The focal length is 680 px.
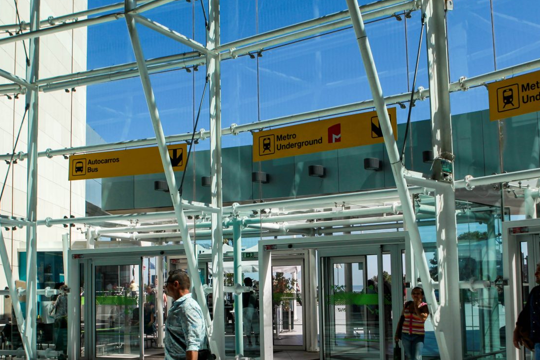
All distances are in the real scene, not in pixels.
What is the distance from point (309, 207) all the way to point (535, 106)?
195 inches

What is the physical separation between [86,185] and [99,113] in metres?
1.67

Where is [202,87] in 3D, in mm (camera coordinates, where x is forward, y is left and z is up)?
(13307, 1320, 1789)

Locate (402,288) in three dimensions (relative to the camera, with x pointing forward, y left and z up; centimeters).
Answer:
(984, -194, -160)

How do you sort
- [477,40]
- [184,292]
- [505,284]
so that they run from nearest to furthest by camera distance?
1. [184,292]
2. [505,284]
3. [477,40]

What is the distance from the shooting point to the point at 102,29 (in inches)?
600

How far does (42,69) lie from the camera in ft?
54.6

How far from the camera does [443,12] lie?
875 cm

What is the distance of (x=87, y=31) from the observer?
617 inches

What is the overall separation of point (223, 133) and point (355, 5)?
218 inches

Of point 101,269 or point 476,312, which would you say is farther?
point 101,269

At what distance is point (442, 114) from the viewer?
28.2 feet

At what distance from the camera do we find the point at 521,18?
9932mm

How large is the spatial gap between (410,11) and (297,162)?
3.47 metres

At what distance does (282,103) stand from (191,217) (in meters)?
3.45

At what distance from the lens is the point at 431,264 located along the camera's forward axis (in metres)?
9.39

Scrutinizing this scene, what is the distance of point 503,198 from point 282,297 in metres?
5.91

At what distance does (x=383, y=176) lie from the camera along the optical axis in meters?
12.0

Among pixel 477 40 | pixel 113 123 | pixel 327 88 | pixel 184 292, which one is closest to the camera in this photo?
pixel 184 292

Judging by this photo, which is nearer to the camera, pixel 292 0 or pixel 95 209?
pixel 292 0

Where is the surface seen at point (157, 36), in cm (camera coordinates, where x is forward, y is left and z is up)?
(1420, 233, 295)

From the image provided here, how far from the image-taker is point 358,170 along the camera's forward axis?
39.9ft

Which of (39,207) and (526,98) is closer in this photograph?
(526,98)
